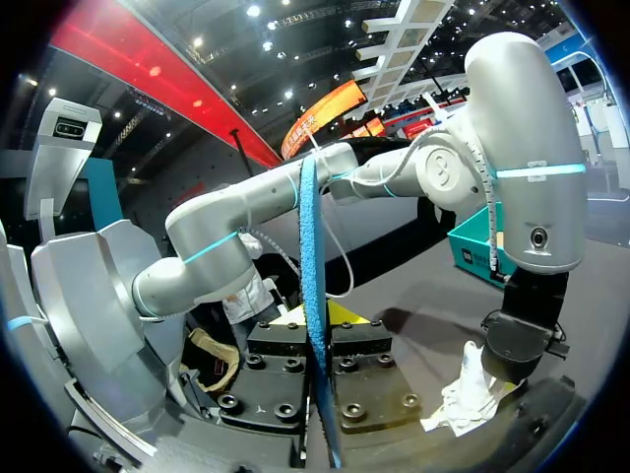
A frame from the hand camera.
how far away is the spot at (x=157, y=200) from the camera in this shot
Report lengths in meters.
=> About 5.76 m.
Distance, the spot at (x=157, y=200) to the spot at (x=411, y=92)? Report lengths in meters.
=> About 10.19 m.
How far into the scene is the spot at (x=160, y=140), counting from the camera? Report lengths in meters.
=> About 4.63 m.
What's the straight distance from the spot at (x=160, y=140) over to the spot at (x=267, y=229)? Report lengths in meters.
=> About 5.39 m.
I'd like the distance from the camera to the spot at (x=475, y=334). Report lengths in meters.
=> About 0.35 m.
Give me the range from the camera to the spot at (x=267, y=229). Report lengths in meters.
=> About 2.58 m.
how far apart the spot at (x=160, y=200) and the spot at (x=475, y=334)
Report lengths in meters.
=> About 8.15 m.
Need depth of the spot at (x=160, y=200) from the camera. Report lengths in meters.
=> About 5.78 m.
